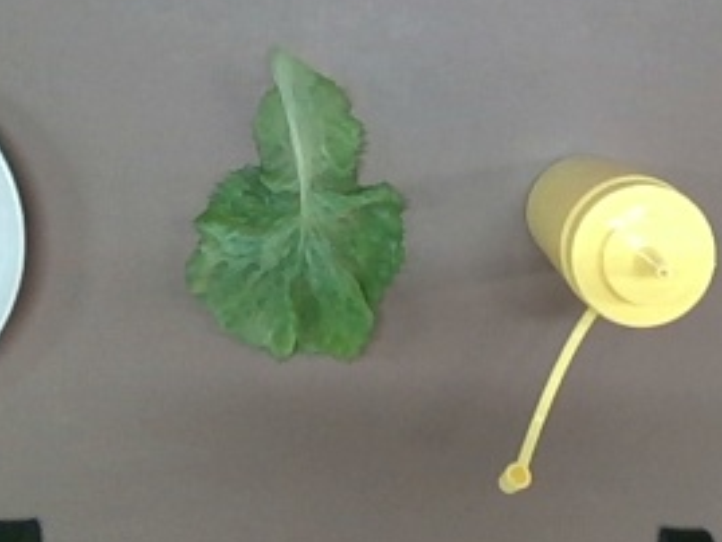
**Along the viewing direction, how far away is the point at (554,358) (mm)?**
607 mm

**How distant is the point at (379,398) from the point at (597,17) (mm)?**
253 mm

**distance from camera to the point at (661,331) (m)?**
0.601 m

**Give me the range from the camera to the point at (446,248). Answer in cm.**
60.0 cm

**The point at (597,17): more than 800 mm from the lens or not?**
no

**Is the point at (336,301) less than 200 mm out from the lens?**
no

